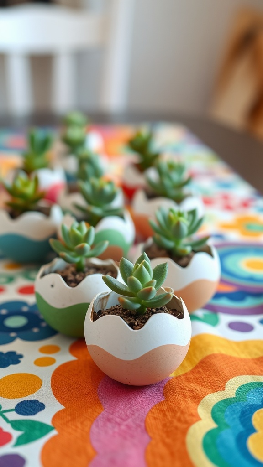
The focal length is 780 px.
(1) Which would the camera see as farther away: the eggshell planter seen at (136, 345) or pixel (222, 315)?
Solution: pixel (222, 315)
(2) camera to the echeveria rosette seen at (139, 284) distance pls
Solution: 13.5in
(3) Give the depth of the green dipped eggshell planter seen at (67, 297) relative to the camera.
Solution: 15.2in
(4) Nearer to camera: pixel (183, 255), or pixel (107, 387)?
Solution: pixel (107, 387)
